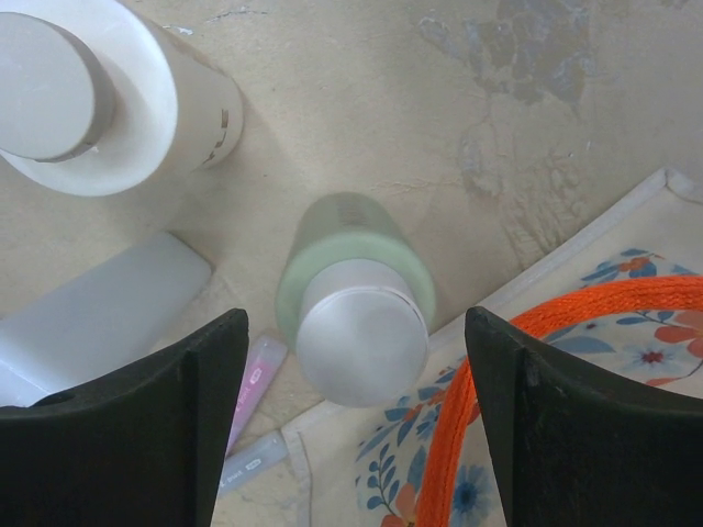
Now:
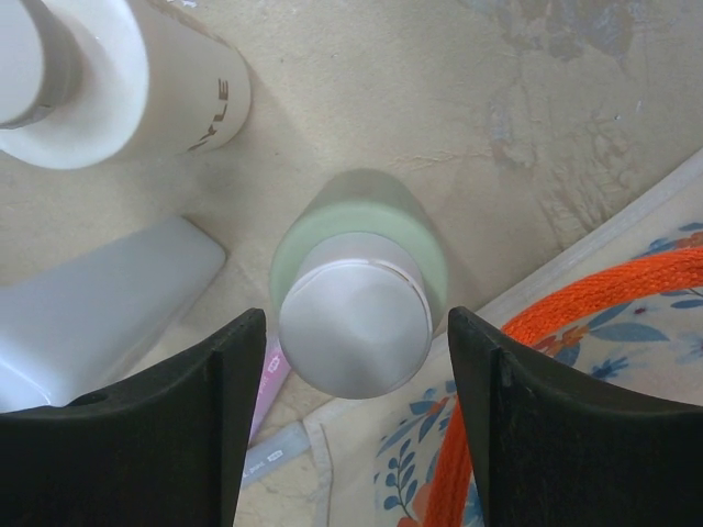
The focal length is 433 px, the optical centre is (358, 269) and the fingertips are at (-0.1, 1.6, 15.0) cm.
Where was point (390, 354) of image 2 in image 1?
[394, 367]
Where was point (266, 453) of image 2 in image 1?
[244, 462]
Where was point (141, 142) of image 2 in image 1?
[161, 171]
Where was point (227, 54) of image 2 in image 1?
[226, 83]
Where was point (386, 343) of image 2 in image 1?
[391, 358]
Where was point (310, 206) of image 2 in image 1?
[303, 229]
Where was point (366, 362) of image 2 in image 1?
[373, 375]
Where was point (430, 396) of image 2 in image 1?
[404, 404]
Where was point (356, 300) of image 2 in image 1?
[367, 322]
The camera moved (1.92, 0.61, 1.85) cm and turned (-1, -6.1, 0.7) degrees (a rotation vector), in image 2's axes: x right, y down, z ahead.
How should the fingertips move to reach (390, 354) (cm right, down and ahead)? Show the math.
In image 1: (394, 367)
Lens distortion: small
Without the rotation = (394, 367) rotated by (1, 6.1, -0.7) degrees = (442, 360)
Disparity in x = 442 − 390 = 52 px
Pixels from centre = 442 − 358 = 84 px
Depth = (focal length × move right − pixels from centre × move ahead) ÷ disparity = (433 × 1.92 − 84 × 1.85) ÷ 52 = (831.36 − 155.4) ÷ 52 = 675.96 ÷ 52 = 13.0 cm
Right of the camera = (x − centre x) × depth ÷ focal length = (390 − 358) × 13.0 ÷ 433 = 1.0 cm
Down from the camera = (y − centre y) × depth ÷ focal length = (354 − 269) × 13.0 ÷ 433 = 2.6 cm
From the fingertips = (right, down, depth) − fingertips = (1.0, 2.6, 13.0) − (-0.1, 1.6, 15.0) = (1.1, 1.0, -2.0) cm
Between the fingers? yes
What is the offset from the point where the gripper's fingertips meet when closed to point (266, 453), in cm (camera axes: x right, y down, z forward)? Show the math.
In image 1: (244, 462)
Lens distortion: small
Without the rotation = (244, 462) rotated by (1, 6.1, -0.7) degrees = (295, 450)
Disparity in x = 295 − 266 = 29 px
Pixels from centre = 295 − 358 = -63 px
Depth = (focal length × move right − pixels from centre × move ahead) ÷ disparity = (433 × 1.92 − (-63) × 1.85) ÷ 29 = (831.36 − (-116.55)) ÷ 29 = 947.91 ÷ 29 = 32.7 cm
Right of the camera ≈ -7.0 cm
Down from the camera ≈ 14.1 cm
From the fingertips = (right, down, depth) − fingertips = (-7.0, 14.1, 32.7) − (-0.1, 1.6, 15.0) = (-6.9, 12.5, 17.7) cm
Between the fingers? no
